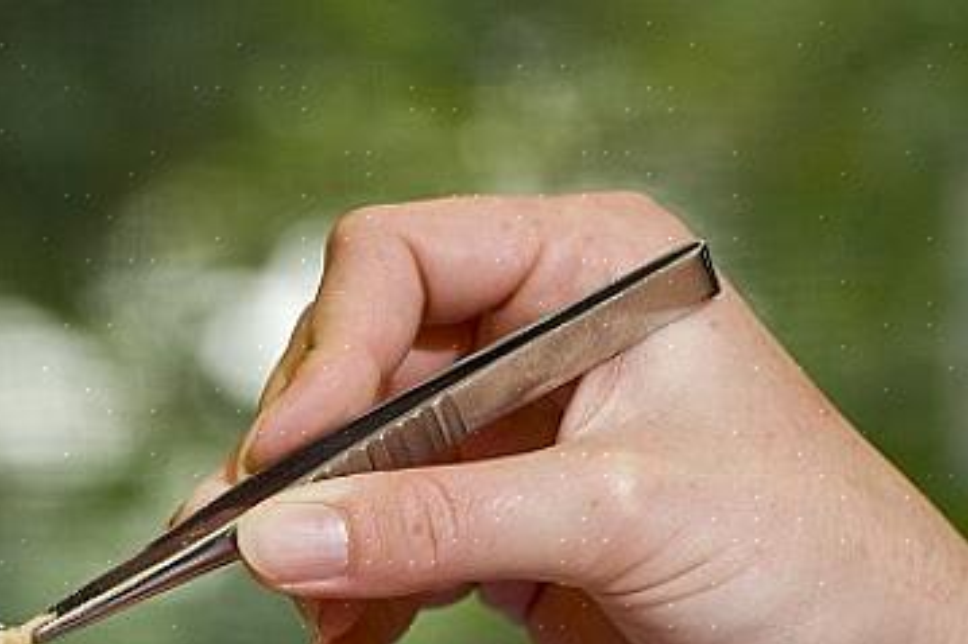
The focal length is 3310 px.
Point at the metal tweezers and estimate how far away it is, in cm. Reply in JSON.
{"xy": [411, 427], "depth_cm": 52.8}
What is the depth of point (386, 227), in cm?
57.8
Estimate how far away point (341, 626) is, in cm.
59.2
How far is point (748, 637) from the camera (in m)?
0.547
